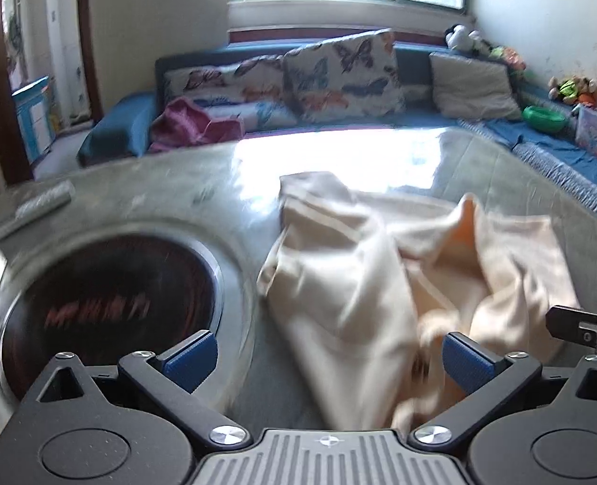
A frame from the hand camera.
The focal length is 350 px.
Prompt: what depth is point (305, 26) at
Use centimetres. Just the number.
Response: 193.4

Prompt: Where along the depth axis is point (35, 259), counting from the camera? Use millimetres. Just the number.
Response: 323

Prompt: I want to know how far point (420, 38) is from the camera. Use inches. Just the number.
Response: 82.1

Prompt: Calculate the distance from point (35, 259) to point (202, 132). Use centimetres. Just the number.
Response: 112.2

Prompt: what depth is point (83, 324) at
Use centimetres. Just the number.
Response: 25.5

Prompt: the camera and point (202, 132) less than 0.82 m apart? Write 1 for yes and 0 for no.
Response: 0

